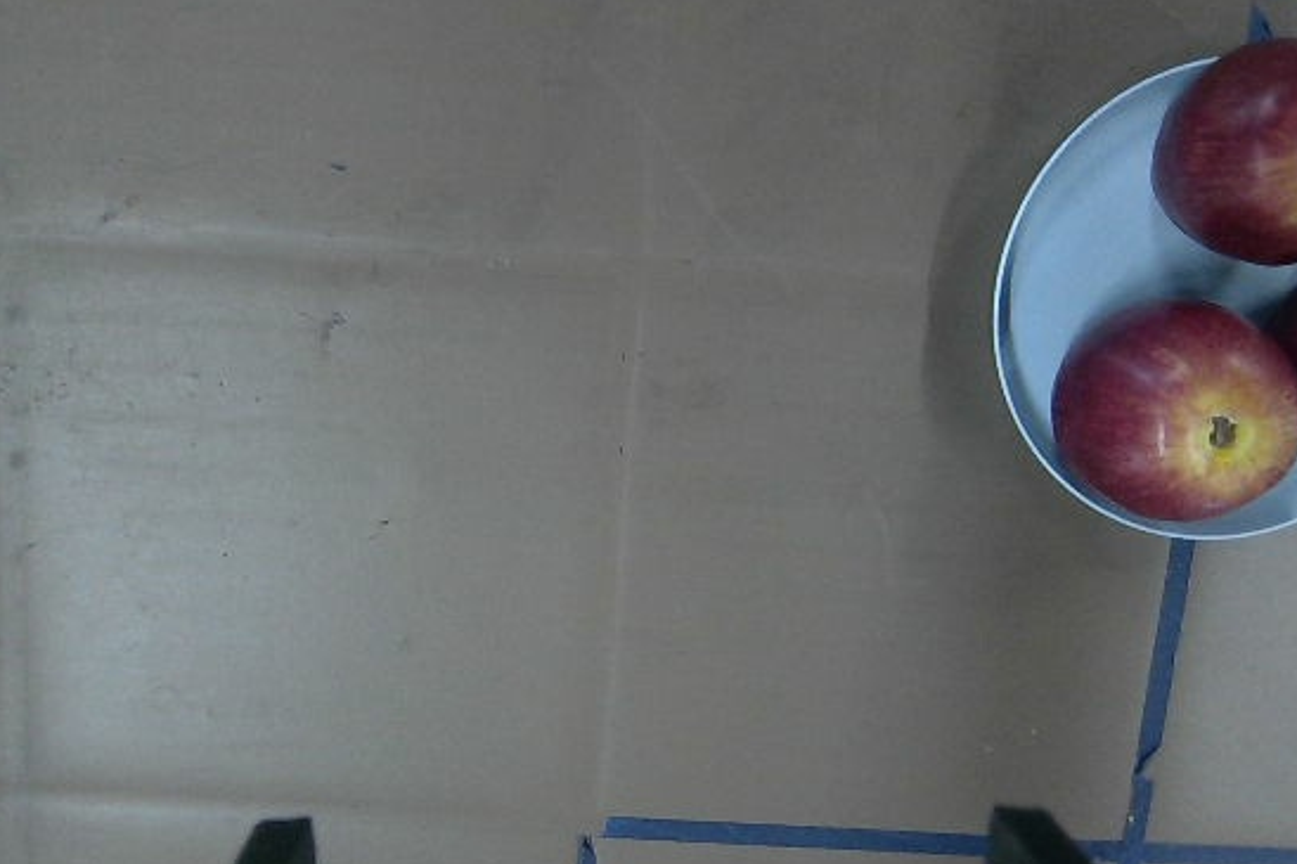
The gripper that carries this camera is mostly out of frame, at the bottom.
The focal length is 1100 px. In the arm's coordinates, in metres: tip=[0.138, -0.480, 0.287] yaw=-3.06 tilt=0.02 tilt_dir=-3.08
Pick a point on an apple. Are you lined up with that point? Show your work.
Apple: pixel (1182, 405)
Spot straight below the gripper: (588, 515)
Error right in the image: about 0.200 m
Error up in the image: about 0.045 m
Image right, in the arm's axes = (cos(yaw), sin(yaw)) = (cos(-3.06), sin(-3.06)) = (-0.997, -0.082)
Image up, in the arm's axes = (-sin(yaw), cos(yaw)) = (0.082, -0.997)
Move = error right * image right + error up * image up = 0.200 * (-0.997, -0.082) + 0.045 * (0.082, -0.997) = (-0.196, -0.061) m
Goal = tip + move = (0.138, -0.480) + (-0.196, -0.061) = (-0.058, -0.541) m
Length of the move = sqrt((-0.196)^2 + (-0.061)^2) = 0.205 m
Lined up (within 0.02 m)? 0.205 >= 0.02, so no
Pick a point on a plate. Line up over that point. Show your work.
Plate: pixel (1092, 242)
Spot straight below the gripper: (588, 515)
Error right in the image: about 0.197 m
Error up in the image: about 0.104 m
Image right, in the arm's axes = (cos(yaw), sin(yaw)) = (cos(-3.06), sin(-3.06)) = (-0.997, -0.082)
Image up, in the arm's axes = (-sin(yaw), cos(yaw)) = (0.082, -0.997)
Move = error right * image right + error up * image up = 0.197 * (-0.997, -0.082) + 0.104 * (0.082, -0.997) = (-0.188, -0.120) m
Goal = tip + move = (0.138, -0.480) + (-0.188, -0.120) = (-0.050, -0.600) m
Length of the move = sqrt((-0.188)^2 + (-0.120)^2) = 0.223 m
Lined up to begin with (within 0.02 m)? 0.223 >= 0.02, so no
